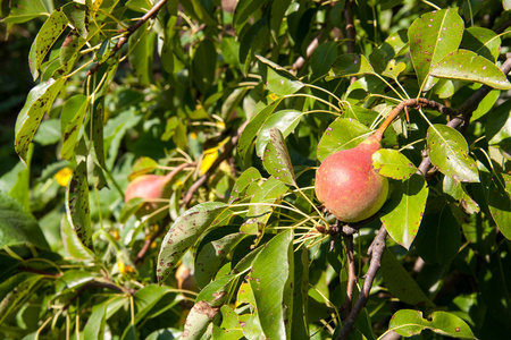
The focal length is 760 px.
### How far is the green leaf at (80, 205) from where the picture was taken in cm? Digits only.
57.3

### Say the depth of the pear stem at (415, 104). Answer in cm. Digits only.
52.4

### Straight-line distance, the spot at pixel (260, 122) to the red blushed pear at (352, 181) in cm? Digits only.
11.4

